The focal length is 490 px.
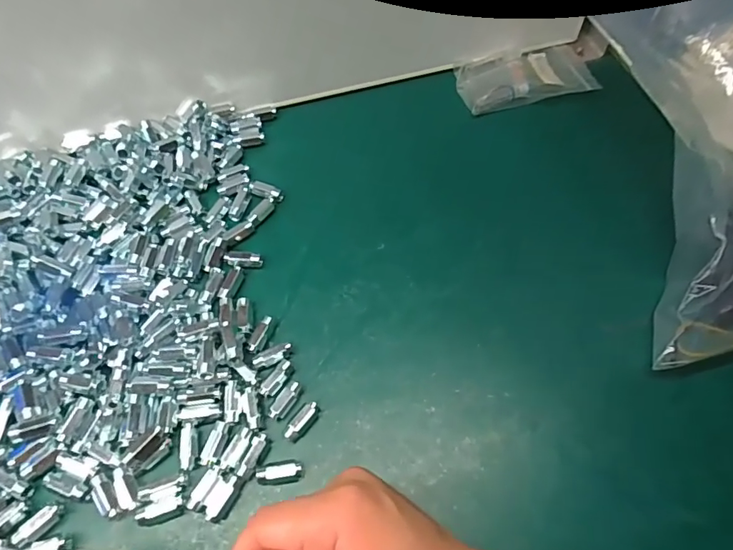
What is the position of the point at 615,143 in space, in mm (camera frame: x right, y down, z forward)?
(207, -109, 412)

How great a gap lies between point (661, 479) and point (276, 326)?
0.27 m

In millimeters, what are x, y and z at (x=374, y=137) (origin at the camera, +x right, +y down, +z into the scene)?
(7, -124, 444)

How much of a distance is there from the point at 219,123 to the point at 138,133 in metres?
0.07

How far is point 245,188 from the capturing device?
409 millimetres

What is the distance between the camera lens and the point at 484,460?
1.019 feet

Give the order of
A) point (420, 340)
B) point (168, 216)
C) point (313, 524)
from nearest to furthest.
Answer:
1. point (313, 524)
2. point (420, 340)
3. point (168, 216)

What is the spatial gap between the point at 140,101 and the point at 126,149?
0.182ft

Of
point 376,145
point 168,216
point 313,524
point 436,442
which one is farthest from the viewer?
point 376,145

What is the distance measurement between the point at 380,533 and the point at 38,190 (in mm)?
376

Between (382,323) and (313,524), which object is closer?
(313,524)

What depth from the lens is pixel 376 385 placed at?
332mm

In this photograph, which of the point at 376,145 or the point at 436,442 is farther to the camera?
the point at 376,145

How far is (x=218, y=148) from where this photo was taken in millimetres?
424

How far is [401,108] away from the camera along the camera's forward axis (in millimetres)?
464

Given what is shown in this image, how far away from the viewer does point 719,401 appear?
12.60 inches

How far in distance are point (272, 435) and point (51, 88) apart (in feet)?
1.07

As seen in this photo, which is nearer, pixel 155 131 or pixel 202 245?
pixel 202 245

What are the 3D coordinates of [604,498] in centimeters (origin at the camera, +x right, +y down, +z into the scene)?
(14.5, 13.7, 30.3)

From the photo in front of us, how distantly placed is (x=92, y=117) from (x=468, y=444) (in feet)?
1.30

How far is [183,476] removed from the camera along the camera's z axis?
300mm

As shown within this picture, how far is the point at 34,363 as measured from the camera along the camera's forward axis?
335mm

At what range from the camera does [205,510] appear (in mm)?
291
